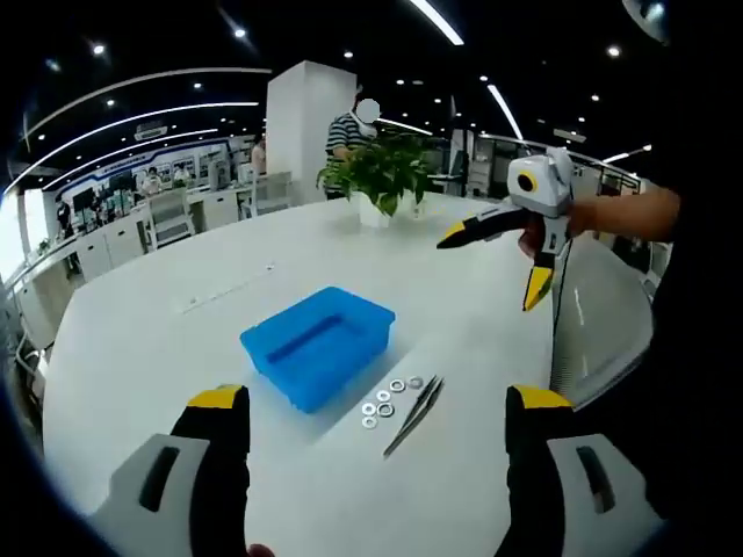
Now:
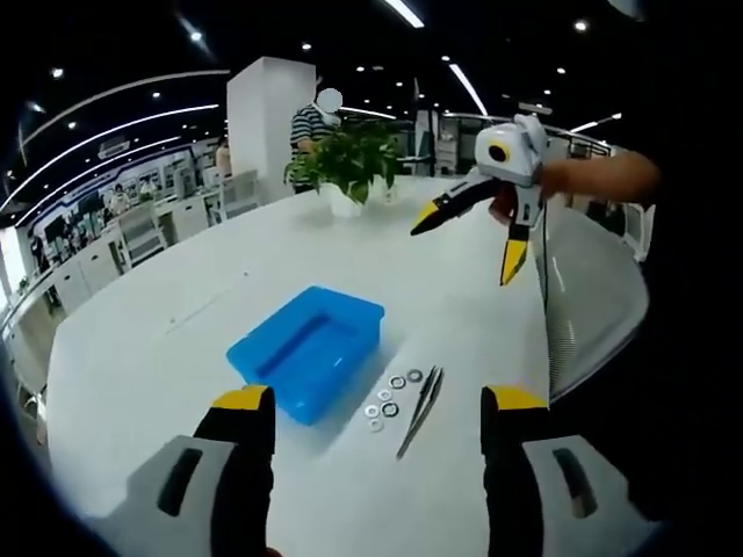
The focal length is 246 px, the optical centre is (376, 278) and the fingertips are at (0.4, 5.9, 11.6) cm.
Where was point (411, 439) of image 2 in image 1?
[401, 440]
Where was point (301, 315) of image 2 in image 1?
[316, 312]
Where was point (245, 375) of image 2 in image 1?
[255, 359]
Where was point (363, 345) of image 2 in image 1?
[371, 346]
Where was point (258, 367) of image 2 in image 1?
[270, 353]
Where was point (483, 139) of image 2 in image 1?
[513, 168]
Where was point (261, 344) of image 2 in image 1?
[275, 333]
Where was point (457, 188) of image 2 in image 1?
[488, 213]
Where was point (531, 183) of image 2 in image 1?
[557, 214]
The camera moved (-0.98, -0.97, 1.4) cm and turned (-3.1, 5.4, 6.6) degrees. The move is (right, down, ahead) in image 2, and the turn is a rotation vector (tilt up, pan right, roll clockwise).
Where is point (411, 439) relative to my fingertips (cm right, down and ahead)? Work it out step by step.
Same point in image 1: (401, 440)
Lens distortion: too large to triangulate
Depth by eye ~ 20.0 cm
Right of the camera ~ 3.4 cm
Down from the camera ~ 15.7 cm
Offset = (right, down, depth) - fingertips = (3.4, 15.7, 20.0) - (0.4, 5.9, 11.6) = (3.0, 9.8, 8.4) cm
Between the fingers? no
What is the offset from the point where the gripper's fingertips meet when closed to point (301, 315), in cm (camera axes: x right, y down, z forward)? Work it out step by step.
Same point in image 1: (316, 312)
Lens distortion: small
Corrected for the turn = (316, 312) rotated by (3.1, -5.4, -6.6) degrees = (295, 307)
Shift in y = 307 - 315 = -8 px, too small to triangulate
Depth by eye ~ 33.3 cm
Right of the camera ~ -10.6 cm
Down from the camera ~ 5.2 cm
Offset = (right, down, depth) - fingertips = (-10.6, 5.2, 33.3) - (0.4, 5.9, 11.6) = (-11.0, -0.7, 21.7) cm
Between the fingers? no
